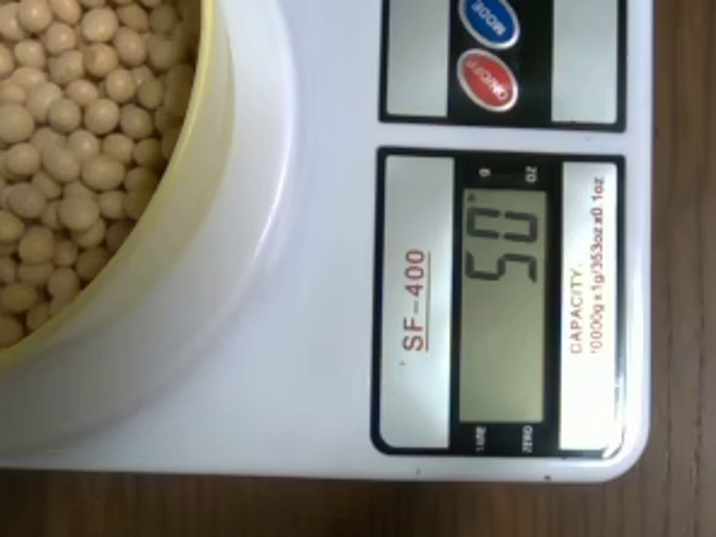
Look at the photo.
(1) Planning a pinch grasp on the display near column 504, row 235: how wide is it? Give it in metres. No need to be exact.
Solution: 0.02 metres
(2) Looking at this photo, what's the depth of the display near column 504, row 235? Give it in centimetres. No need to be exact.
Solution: 18 centimetres
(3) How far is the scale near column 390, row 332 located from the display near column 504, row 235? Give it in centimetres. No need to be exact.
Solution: 3 centimetres
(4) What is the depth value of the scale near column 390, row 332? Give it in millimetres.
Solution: 174 millimetres
